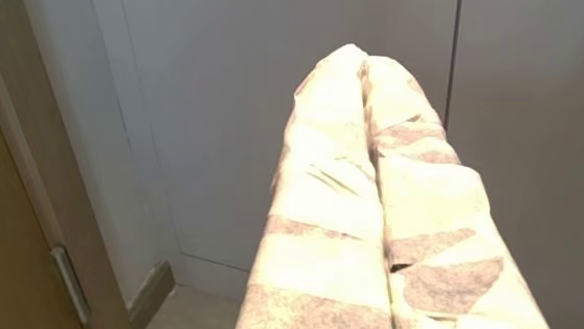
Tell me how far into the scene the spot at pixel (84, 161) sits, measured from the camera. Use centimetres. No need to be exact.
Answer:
104
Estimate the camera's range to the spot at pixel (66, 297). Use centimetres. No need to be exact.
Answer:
111
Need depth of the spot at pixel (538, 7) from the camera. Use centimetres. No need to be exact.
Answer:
66
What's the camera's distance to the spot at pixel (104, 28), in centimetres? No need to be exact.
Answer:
97
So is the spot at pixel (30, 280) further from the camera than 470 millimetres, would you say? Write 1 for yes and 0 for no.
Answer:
1
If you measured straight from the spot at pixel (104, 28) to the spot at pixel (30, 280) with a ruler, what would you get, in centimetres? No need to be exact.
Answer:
38
